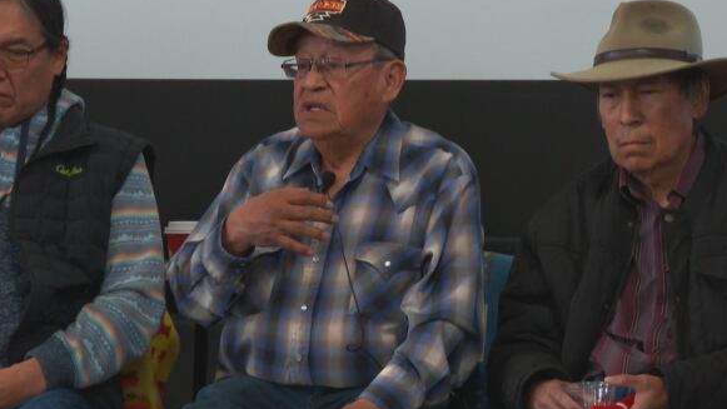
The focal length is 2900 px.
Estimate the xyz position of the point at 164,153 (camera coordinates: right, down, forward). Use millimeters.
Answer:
(-533, -137, 7749)

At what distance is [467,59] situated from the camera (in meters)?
7.49

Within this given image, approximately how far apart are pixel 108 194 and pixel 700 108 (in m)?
1.24

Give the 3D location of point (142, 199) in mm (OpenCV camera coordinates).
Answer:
(-465, -10, 6077)

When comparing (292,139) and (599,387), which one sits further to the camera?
(292,139)

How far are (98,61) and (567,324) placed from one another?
2.49 m

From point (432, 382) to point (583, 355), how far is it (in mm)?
311

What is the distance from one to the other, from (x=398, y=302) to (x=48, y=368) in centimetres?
71

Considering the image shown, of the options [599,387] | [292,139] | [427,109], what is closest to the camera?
[599,387]

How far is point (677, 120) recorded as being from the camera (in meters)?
5.70

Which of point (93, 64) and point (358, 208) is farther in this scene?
point (93, 64)

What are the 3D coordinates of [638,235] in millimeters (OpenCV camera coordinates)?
(544, 62, 5734)

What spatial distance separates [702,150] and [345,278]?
0.76 meters

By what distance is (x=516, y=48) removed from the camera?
745 cm

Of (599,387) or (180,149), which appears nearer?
(599,387)

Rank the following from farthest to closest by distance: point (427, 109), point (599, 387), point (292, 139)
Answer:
point (427, 109) → point (292, 139) → point (599, 387)

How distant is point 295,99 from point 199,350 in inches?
28.0

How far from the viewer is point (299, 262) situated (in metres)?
5.97

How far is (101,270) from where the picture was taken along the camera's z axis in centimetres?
598

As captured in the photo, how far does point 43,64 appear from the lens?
6173 mm

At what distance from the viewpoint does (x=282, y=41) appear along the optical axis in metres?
6.28

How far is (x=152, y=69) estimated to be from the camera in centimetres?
775

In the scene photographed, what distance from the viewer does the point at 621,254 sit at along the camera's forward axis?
223 inches
